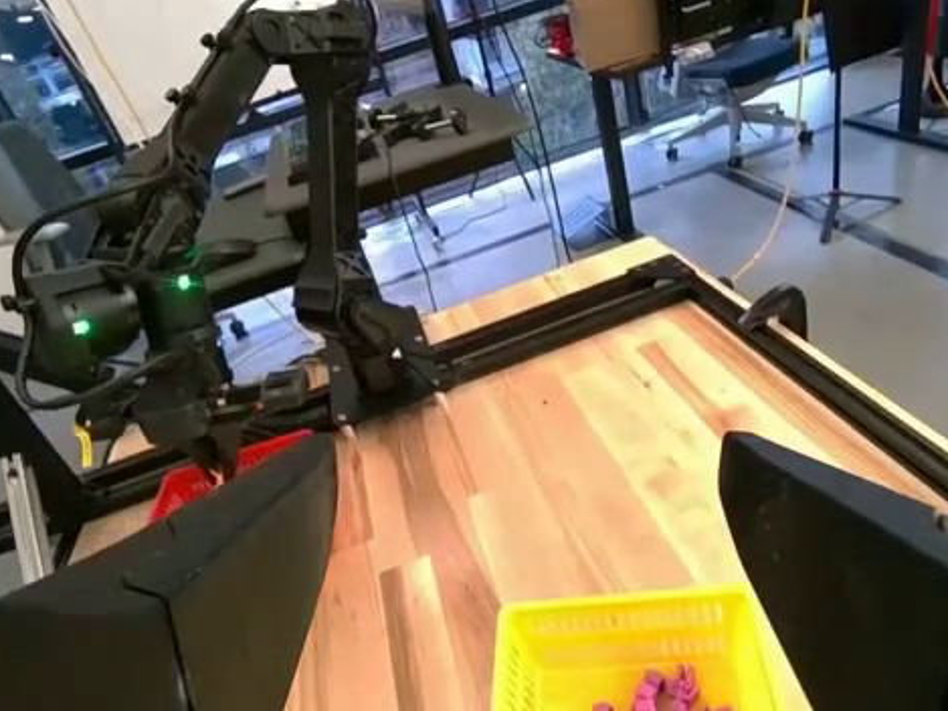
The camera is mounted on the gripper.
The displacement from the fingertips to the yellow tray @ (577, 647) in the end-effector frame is 5 centimeters to the right, 27 centimeters down and 23 centimeters forward.
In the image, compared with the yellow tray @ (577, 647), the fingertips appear higher.
